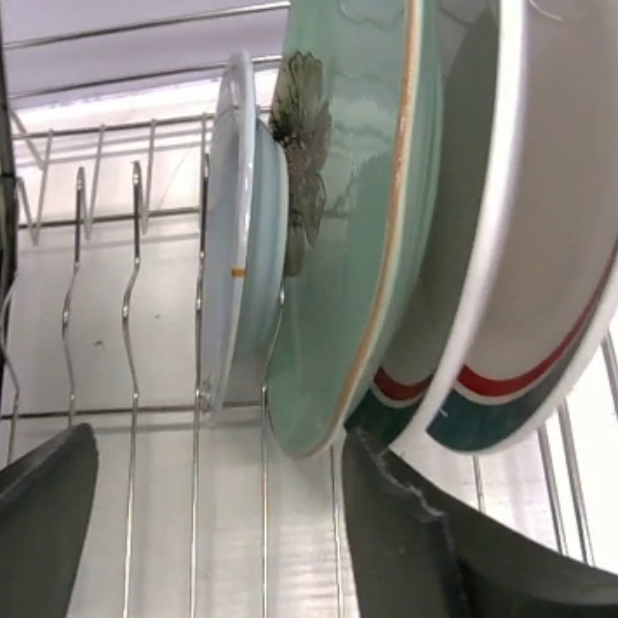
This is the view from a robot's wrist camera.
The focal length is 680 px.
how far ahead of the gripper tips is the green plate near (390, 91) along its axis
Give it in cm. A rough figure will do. Around 8 centimetres.
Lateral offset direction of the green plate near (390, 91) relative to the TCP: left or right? Right.
